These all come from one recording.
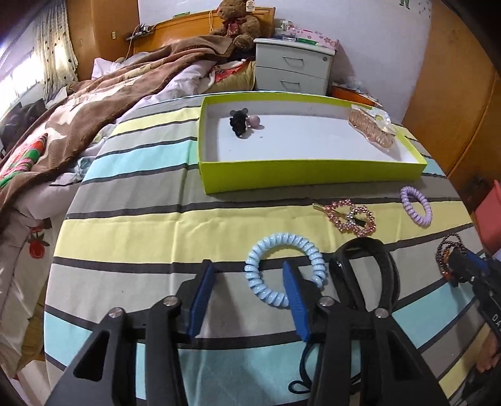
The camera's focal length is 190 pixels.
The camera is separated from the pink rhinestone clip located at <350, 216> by 0.144 m.
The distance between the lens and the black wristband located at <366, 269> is 0.125 m.
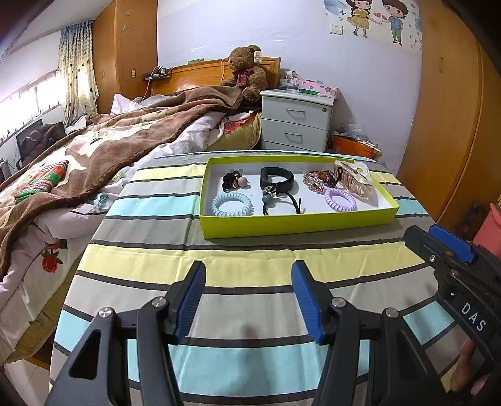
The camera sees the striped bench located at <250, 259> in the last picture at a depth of 0.198 m.
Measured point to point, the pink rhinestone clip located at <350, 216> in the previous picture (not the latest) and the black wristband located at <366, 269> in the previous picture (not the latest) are 0.046 m apart.
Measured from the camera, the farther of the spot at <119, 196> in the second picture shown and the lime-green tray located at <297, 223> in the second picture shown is the spot at <119, 196> in the second picture shown.
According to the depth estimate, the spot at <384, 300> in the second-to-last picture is 0.101 m from the camera.
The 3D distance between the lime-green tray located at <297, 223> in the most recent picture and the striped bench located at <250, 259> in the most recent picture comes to 0.065 m.
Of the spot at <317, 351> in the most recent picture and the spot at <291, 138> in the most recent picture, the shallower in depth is the spot at <317, 351> in the most recent picture.
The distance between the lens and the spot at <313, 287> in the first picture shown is 0.088 m.
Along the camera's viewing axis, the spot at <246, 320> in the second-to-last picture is 0.106 m out.
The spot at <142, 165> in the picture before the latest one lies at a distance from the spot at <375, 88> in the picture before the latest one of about 1.484 m.
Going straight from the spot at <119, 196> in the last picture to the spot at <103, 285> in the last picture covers 0.181 m.
